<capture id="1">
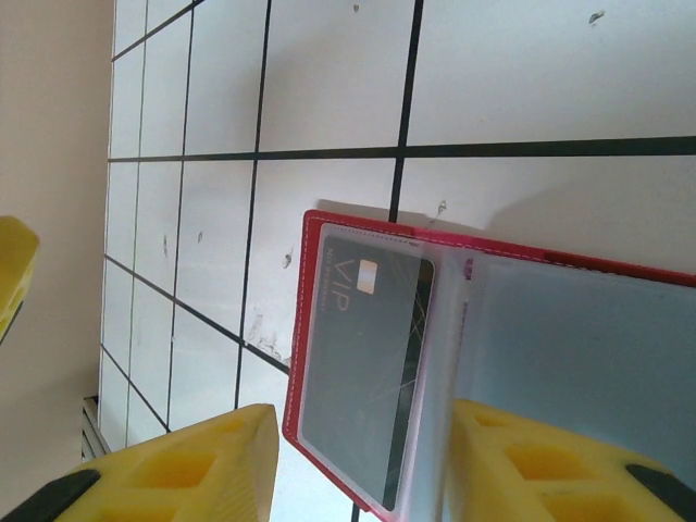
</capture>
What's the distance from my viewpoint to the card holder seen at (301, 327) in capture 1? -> 184 millimetres
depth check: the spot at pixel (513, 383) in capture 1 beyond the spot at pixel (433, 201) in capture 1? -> no
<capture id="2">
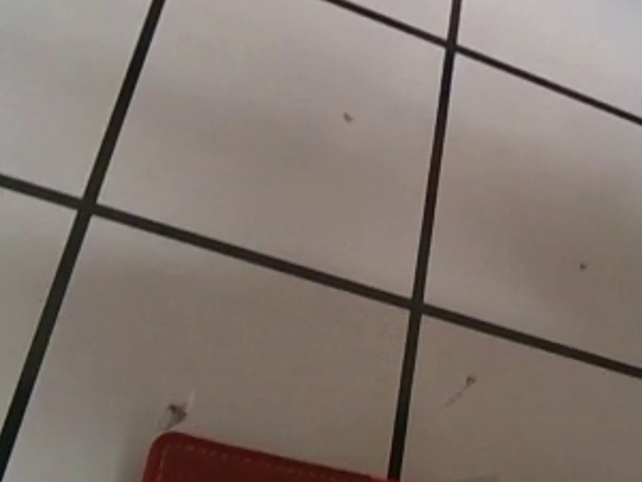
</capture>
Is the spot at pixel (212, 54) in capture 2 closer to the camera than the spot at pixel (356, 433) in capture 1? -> no
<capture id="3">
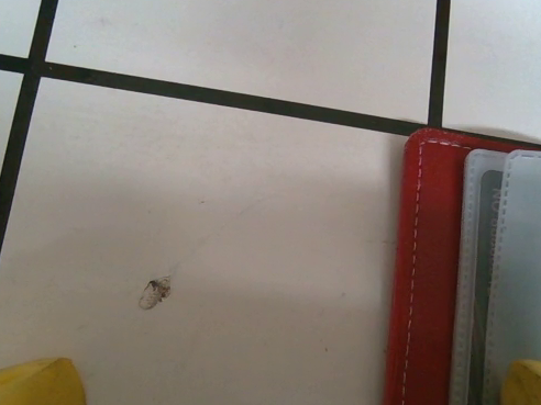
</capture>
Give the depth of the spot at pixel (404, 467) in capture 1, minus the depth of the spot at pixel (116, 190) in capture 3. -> 38 millimetres
